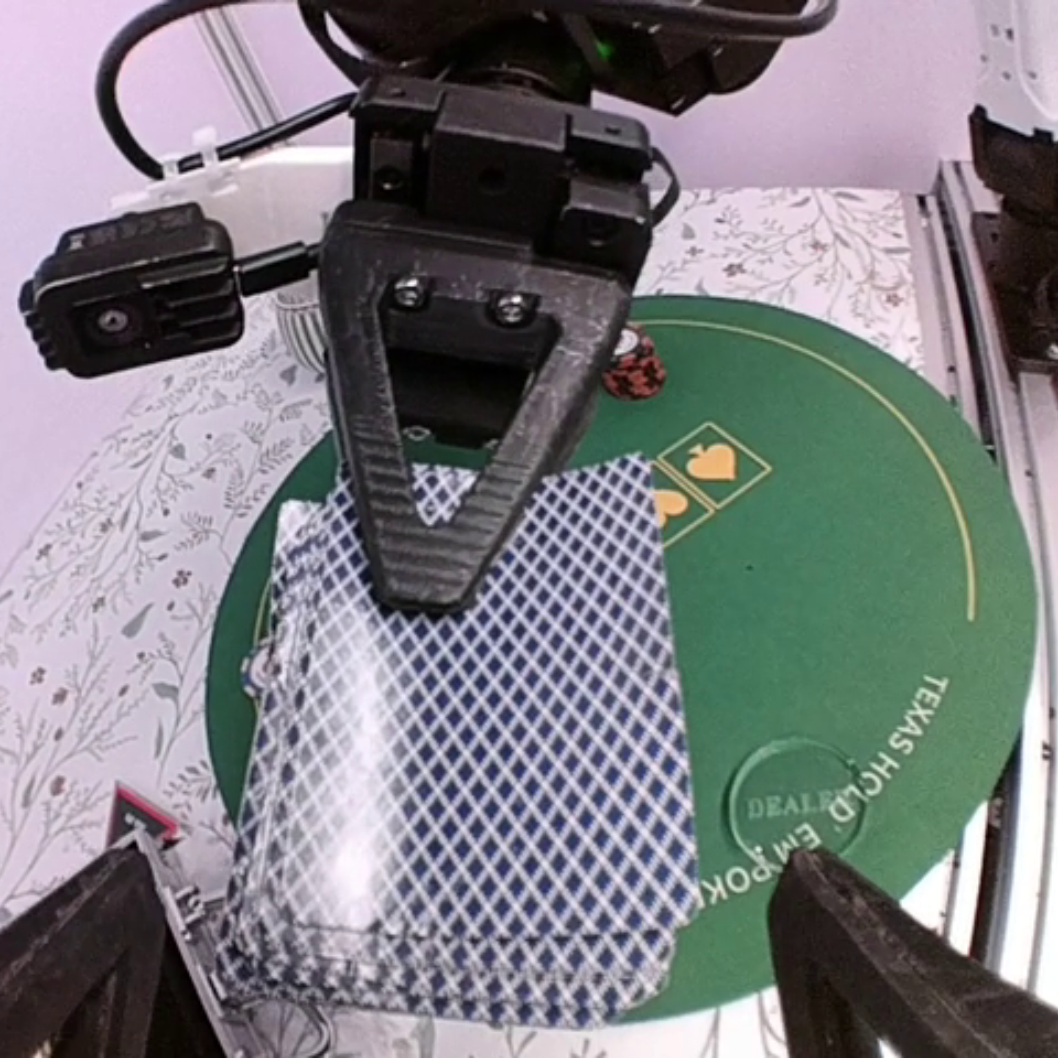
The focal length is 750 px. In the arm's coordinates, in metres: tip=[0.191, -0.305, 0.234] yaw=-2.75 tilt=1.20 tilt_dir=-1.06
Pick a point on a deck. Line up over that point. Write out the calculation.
Deck: at (470, 772)
Where the gripper would land: (472, 904)
Offset right in the image ~ 0.000 m
Offset up in the image ~ 0.021 m
Image right, in the arm's axes = (cos(yaw), sin(yaw)) = (cos(-2.75), sin(-2.75)) = (-0.924, -0.382)
Image up, in the arm's axes = (-sin(yaw), cos(yaw)) = (0.382, -0.924)
Move = offset right * image right + offset up * image up = 0.000 * (-0.924, -0.382) + 0.021 * (0.382, -0.924) = (0.008, -0.019) m
Target = tip + move = (0.191, -0.305) + (0.008, -0.019) = (0.199, -0.324) m
Distance to move = sqrt(0.008**2 + (-0.019)**2) = 0.021 m
Lined up to begin with (within 0.02 m)? 0.021 >= 0.02, so no
